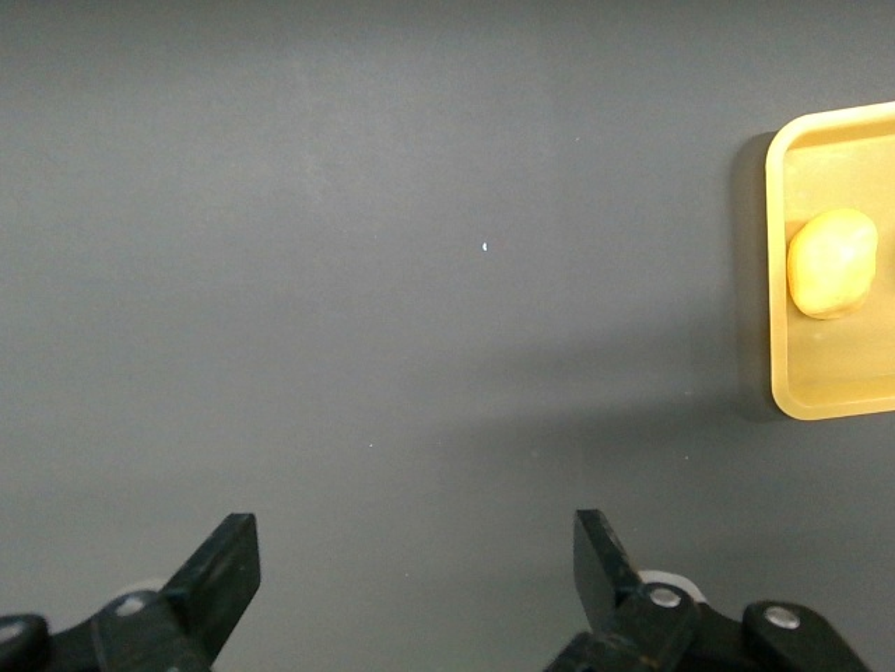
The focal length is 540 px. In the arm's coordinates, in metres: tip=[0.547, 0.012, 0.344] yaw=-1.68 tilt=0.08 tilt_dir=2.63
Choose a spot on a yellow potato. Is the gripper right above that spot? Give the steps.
Yellow potato: at (831, 259)
Spot straight below the gripper: (453, 347)
Error right in the image: about 0.309 m
Error up in the image: about 0.078 m
Image right, in the arm's axes = (cos(yaw), sin(yaw)) = (cos(-1.68), sin(-1.68)) = (-0.109, -0.994)
Image up, in the arm's axes = (-sin(yaw), cos(yaw)) = (0.994, -0.109)
Move = error right * image right + error up * image up = 0.309 * (-0.109, -0.994) + 0.078 * (0.994, -0.109) = (0.044, -0.316) m
Target = tip + move = (0.547, 0.012) + (0.044, -0.316) = (0.591, -0.304) m
Distance to move = sqrt(0.044^2 + (-0.316)^2) = 0.319 m
Lined up (within 0.02 m)? 0.319 >= 0.02, so no
